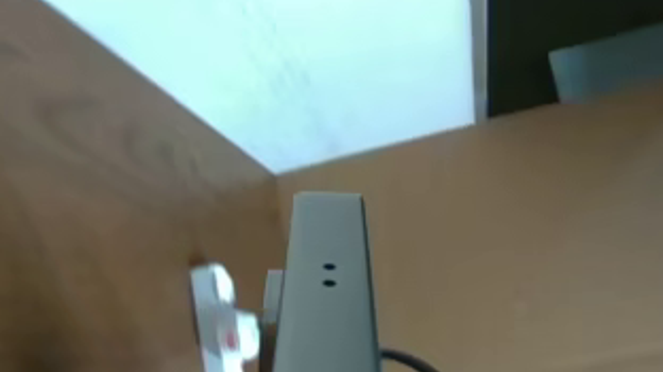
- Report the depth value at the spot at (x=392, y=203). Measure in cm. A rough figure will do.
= 116
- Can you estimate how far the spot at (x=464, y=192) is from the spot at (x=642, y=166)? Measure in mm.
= 270
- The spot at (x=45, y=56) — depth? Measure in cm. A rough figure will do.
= 56
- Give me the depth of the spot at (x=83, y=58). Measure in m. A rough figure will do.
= 0.63
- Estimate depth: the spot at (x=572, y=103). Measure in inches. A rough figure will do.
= 44
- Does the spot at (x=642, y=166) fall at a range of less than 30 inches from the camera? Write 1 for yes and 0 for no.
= 0
